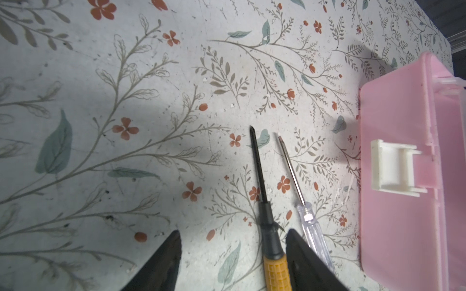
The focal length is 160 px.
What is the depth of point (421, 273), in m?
0.160
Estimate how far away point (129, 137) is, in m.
0.112
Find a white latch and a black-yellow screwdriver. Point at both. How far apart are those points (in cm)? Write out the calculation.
White latch: pixel (392, 156), depth: about 17.0 cm
Black-yellow screwdriver: pixel (275, 264), depth: about 13.5 cm
Offset in the image plane: about 15.4 cm
Depth offset = 17.0 - 13.5 = 3.5 cm
Distance = sqrt(offset in the image plane^2 + depth offset^2) = sqrt(15.4^2 + 3.5^2) = 15.8 cm
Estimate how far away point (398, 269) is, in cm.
17.6
